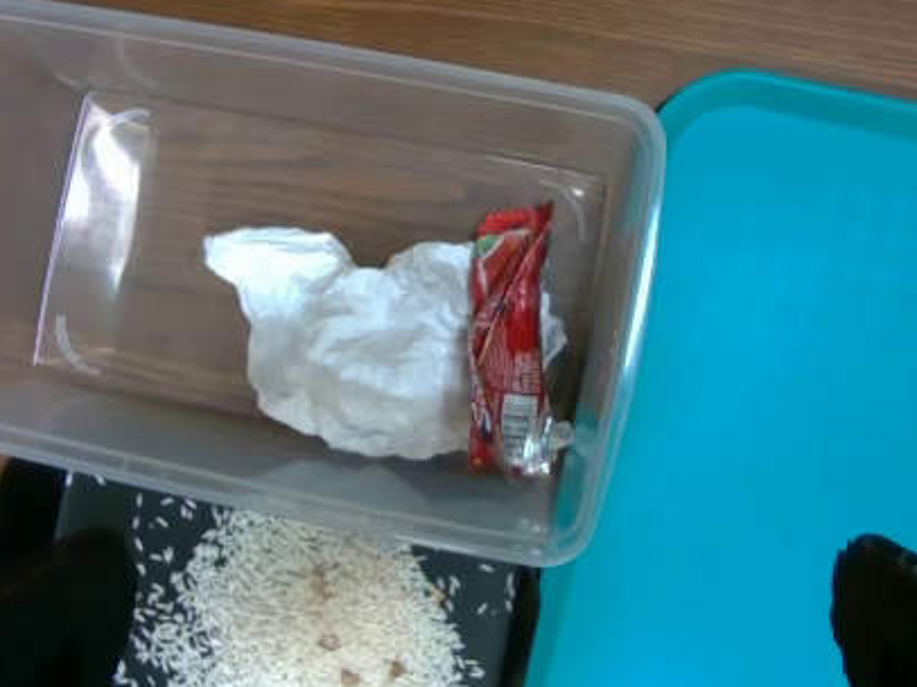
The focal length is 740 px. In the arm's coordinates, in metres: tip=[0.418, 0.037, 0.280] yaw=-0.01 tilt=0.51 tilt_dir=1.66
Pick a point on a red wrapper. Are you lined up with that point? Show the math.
Red wrapper: pixel (513, 233)
Going straight down, the gripper lands at: (513, 401)
Gap right in the image ≈ -0.002 m
Gap up in the image ≈ 0.080 m
Image right, in the arm's axes = (cos(yaw), sin(yaw)) = (cos(-0.01), sin(-0.01)) = (1.000, -0.010)
Image up, in the arm's axes = (-sin(yaw), cos(yaw)) = (0.010, 1.000)
Move = gap right * image right + gap up * image up = -0.002 * (1.000, -0.010) + 0.080 * (0.010, 1.000) = (-0.001, 0.080) m
New position = tip + move = (0.418, 0.037) + (-0.001, 0.080) = (0.417, 0.117) m
Length of the move = sqrt((-0.001)^2 + 0.080^2) = 0.080 m
Lined up (within 0.02 m)? 0.080 >= 0.02, so no
